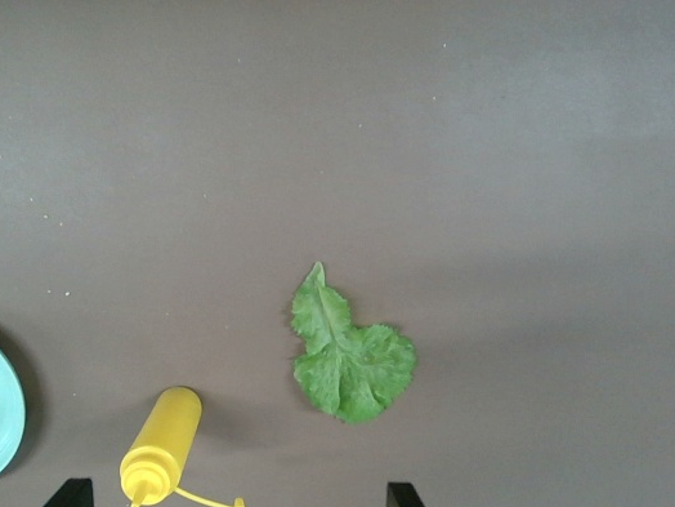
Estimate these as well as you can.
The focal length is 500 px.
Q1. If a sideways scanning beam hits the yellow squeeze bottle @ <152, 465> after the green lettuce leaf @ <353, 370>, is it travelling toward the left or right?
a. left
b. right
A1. a

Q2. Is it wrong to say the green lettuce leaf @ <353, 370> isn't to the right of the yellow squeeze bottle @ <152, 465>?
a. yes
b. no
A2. a

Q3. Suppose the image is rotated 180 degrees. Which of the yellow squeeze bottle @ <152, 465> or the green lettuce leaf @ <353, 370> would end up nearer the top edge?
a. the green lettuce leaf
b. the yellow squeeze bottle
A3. b

